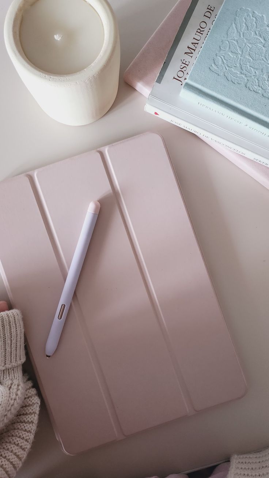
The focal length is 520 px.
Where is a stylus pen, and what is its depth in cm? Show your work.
Position in the image: (72, 278)
Edge pixels: (48, 357), (95, 200)
Size in the image = √((95 − 48)² + (357 − 200)²) = 164 px
Actual size ≈ 14.4 cm
Distance = focal length × actual size ÷ size in the image = 520 × 14.4 ÷ 164 = 45.7 cm
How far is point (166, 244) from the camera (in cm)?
46.8
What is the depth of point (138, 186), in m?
0.47
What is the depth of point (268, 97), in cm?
43.4
